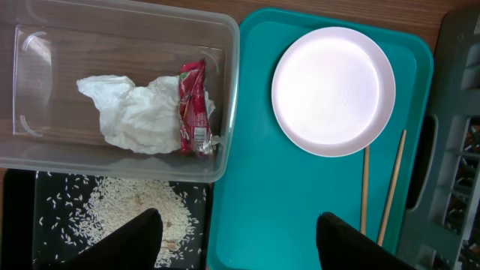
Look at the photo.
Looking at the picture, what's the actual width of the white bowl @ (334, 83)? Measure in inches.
~7.4 inches

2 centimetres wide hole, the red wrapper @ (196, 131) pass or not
no

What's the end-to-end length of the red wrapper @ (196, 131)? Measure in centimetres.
~12.7 centimetres

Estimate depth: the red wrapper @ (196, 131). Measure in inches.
~12.7 inches

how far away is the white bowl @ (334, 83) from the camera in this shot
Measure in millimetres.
~371 millimetres

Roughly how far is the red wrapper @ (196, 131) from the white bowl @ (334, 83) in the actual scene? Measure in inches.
~8.6 inches

